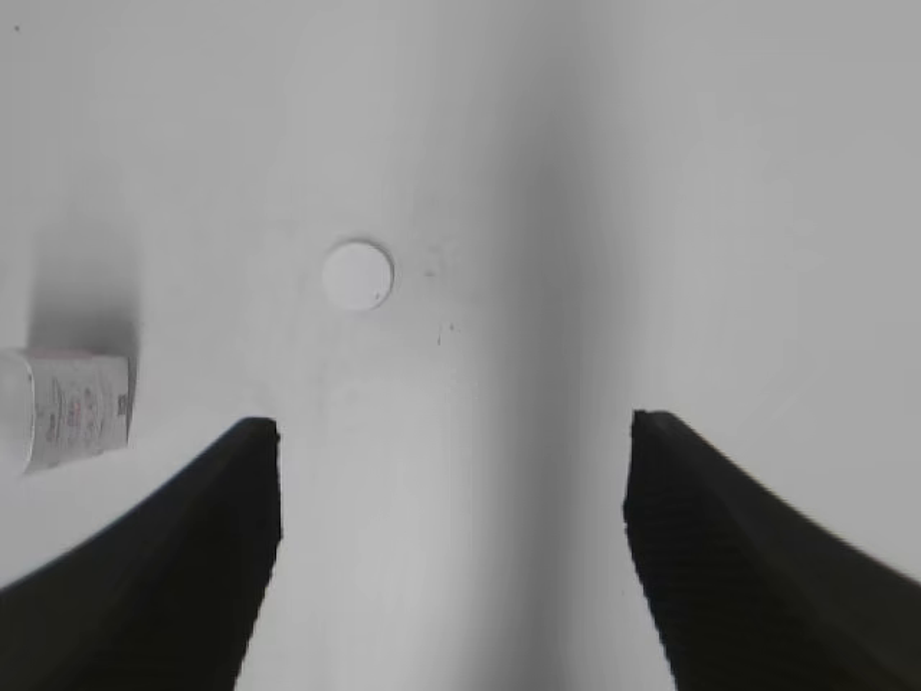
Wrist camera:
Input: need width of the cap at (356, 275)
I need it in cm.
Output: Something like 4.1 cm.
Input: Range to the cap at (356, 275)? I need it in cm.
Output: It's about 38.9 cm away.
